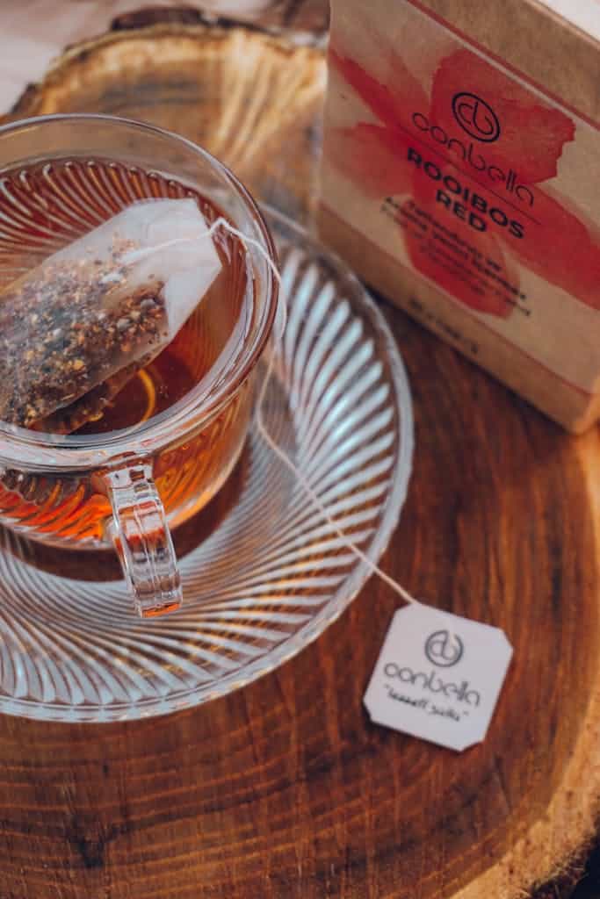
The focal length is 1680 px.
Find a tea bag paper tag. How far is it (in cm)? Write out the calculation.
Position in the image: (438, 677)
Edges: (386, 725), (490, 627)
Span in the image = sqrt((490 - 386)^2 + (725 - 627)^2) = 143 px
Actual span: about 3.5 cm
Distance from the camera = focal length * actual span / span in the image = 1680 * 3.5 / 143 = 41.1 cm
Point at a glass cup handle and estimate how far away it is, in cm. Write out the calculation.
Position in the image: (144, 540)
Edges: (126, 469), (162, 614)
Span in the image = sqrt((162 - 126)^2 + (614 - 469)^2) = 149 px
Actual span: about 3.2 cm
Distance from the camera = focal length * actual span / span in the image = 1680 * 3.2 / 149 = 36.1 cm
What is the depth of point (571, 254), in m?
0.390
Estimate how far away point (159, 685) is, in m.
0.391
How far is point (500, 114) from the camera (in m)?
0.376
